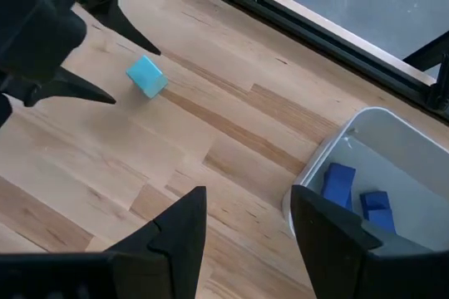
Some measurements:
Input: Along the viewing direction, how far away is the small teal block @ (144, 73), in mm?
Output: 296 mm.
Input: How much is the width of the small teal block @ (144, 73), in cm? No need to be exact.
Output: 3 cm.
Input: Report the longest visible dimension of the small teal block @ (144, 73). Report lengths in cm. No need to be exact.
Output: 4 cm.
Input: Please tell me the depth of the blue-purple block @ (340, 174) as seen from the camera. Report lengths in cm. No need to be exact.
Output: 28 cm.
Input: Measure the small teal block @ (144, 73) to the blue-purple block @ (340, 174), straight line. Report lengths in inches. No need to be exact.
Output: 9 in.
